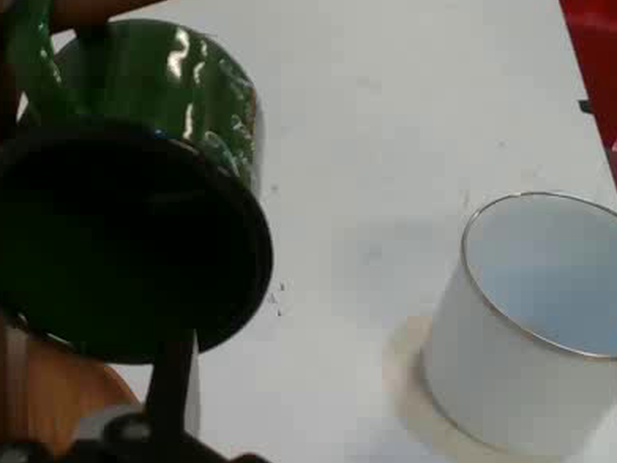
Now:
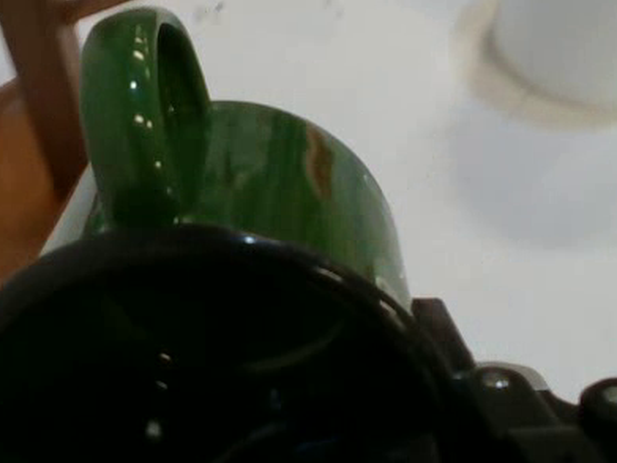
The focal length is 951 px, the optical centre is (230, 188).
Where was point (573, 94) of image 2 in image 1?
[494, 439]
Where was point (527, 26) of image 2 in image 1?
[456, 368]
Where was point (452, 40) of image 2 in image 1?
[383, 359]
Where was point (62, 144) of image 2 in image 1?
out of view
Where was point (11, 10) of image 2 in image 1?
out of view
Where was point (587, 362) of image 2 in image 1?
out of view
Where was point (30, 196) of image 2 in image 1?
out of view
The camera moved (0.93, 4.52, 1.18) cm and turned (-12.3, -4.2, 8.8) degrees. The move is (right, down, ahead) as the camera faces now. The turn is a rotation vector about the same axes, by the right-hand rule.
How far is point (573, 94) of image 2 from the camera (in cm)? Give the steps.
In image 1: (494, 439)
Lens distortion: small
Corrected for the turn = (494, 439) rotated by (12.3, 4.2, -8.8) degrees = (582, 185)
Disparity in y = 185 - 94 = 91 px
Pixels from centre = 185 - 188 = -3 px
Depth = (focal length · move down - pixels from centre · move ahead) / disparity = (951 · 4.52 - (-3) · 1.18) / 91 = (4298.52 - (-3.54)) / 91 = 4302.06 / 91 = 47.3 cm
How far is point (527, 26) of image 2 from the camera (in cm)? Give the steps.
In image 1: (456, 368)
Lens distortion: small
Corrected for the turn = (456, 368) rotated by (12.3, 4.2, -8.8) degrees = (537, 122)
Disparity in y = 122 - 26 = 96 px
Pixels from centre = 122 - 188 = -66 px
Depth = (focal length · move down - pixels from centre · move ahead) / disparity = (951 · 4.52 - (-66) · 1.18) / 96 = (4298.52 - (-77.88)) / 96 = 4376.4 / 96 = 45.6 cm
